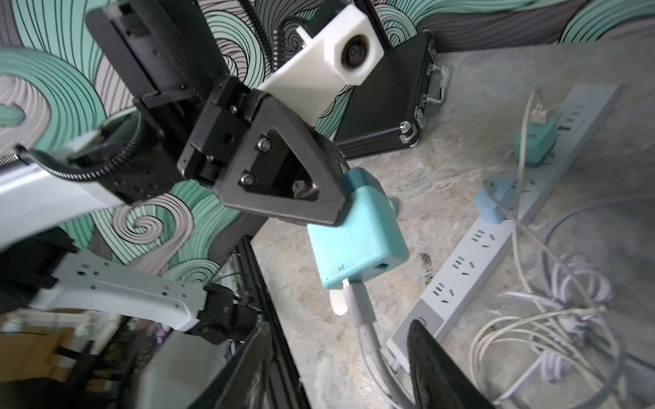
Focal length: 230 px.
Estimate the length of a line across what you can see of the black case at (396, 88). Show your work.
Physical size ~ 32.6 cm
Endpoints: (370, 154), (418, 34)
Apparent size = sqrt((418 - 370)**2 + (154 - 34)**2) = 129 px
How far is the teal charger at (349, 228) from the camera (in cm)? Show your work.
Physical size ~ 4.3 cm
Endpoints: (311, 241), (395, 213)
Apparent size = sqrt((395 - 311)**2 + (241 - 213)**2) = 89 px
Depth = focal length * physical size / apparent size = 230 * 4.3 / 89 = 11.1 cm
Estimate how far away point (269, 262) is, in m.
0.606
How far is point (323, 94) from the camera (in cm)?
17.0
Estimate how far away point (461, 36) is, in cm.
52.9
